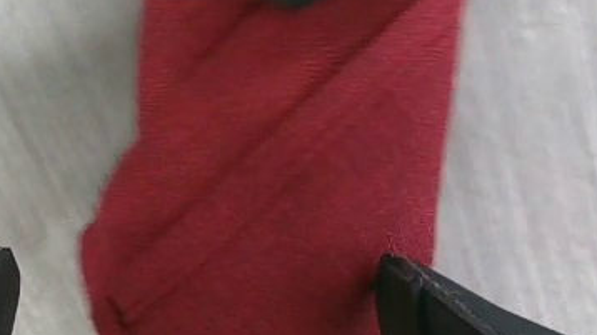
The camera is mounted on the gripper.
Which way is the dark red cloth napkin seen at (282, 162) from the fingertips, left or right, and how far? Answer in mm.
About 18 mm right, I think.

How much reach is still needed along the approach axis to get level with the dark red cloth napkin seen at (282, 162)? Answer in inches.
Approx. 0.5 in.

